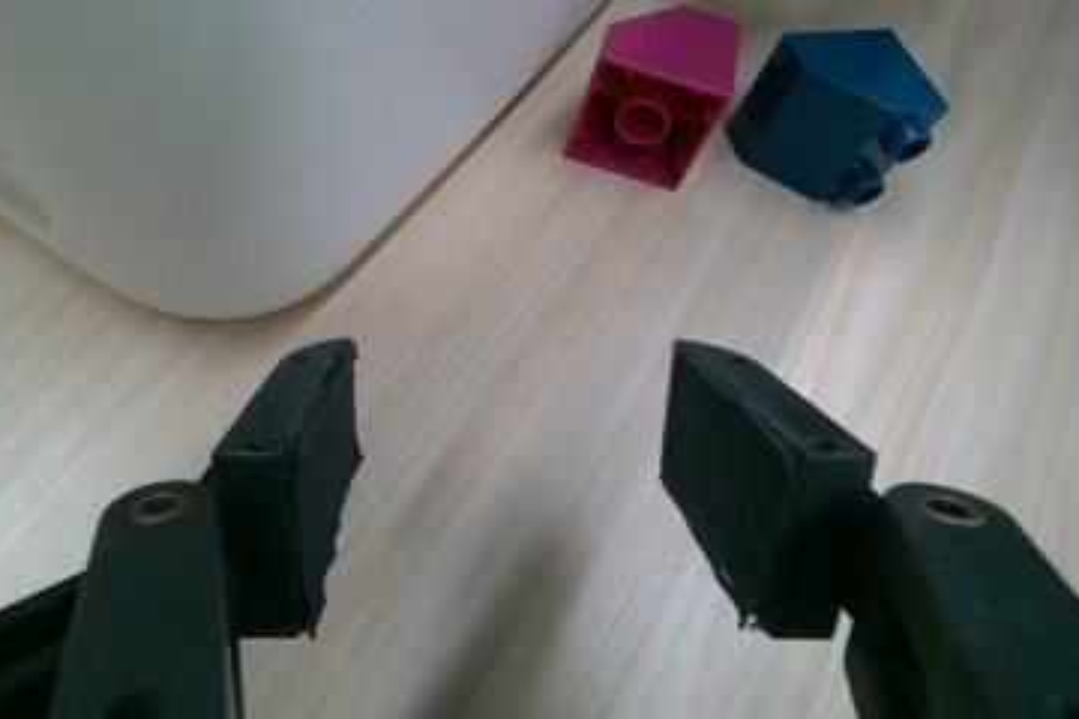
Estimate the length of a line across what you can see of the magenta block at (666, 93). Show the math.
Real span ≈ 3.1 cm
Edges: (593, 68), (720, 113)
Apparent span = √((720 − 593)² + (113 − 68)²) = 135 px
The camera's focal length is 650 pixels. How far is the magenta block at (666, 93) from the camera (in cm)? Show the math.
Distance = focal length × real span ÷ apparent span = 650 × 3.1 ÷ 135 = 14.9 cm
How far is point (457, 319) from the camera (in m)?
0.15
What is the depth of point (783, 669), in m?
0.12
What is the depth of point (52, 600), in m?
0.06
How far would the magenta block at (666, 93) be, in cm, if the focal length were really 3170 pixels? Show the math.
Distance = focal length × real span ÷ apparent span = 3170 × 3.1 ÷ 135 = 72.8 cm
